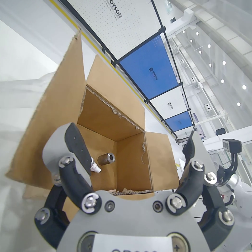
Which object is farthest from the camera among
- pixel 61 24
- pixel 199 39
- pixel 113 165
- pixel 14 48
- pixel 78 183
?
pixel 199 39

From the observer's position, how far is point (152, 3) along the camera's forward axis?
61.83 inches

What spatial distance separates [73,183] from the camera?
6.9 centimetres

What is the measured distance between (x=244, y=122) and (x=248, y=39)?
11.091 ft

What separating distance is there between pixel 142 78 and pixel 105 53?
972mm

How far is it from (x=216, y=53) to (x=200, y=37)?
1.261 m

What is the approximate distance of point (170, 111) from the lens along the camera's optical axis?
3.856 m

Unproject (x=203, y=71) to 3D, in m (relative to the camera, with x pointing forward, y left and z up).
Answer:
(5.886, -4.302, 3.048)

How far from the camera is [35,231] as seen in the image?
0.227 metres

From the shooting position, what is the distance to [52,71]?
398mm

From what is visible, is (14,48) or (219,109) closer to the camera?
(14,48)

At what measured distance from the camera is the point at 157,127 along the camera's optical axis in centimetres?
372.4

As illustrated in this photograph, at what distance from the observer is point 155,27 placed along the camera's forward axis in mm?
1833

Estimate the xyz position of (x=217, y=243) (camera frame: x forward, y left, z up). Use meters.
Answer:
(0.047, -0.045, -0.059)

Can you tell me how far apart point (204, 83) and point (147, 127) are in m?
5.490

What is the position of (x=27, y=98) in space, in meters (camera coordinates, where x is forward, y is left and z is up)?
(0.311, 0.265, 0.076)

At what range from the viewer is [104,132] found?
0.464 meters

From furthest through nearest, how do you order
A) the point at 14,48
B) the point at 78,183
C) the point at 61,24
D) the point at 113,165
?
the point at 61,24, the point at 113,165, the point at 14,48, the point at 78,183

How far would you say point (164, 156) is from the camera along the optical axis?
44.8 centimetres

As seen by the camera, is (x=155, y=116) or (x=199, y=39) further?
(x=199, y=39)

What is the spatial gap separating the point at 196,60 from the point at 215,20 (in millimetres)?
1965

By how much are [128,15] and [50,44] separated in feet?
4.299

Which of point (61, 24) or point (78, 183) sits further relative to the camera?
point (61, 24)
